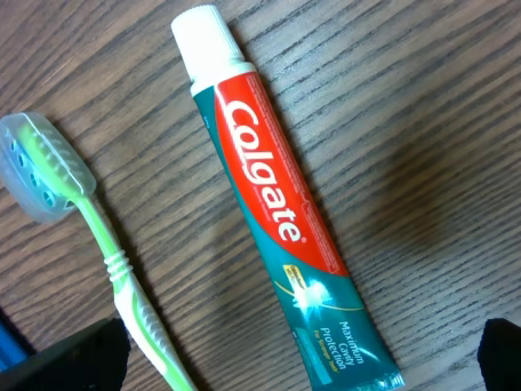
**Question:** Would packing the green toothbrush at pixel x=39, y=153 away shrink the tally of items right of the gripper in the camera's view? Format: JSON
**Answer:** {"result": "no"}

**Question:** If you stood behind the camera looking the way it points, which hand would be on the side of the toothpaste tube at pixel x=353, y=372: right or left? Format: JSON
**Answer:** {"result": "right"}

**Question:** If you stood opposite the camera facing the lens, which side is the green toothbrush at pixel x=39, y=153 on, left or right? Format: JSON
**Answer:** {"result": "right"}

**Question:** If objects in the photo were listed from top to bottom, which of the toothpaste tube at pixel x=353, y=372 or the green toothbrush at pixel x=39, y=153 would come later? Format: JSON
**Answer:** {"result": "the toothpaste tube"}

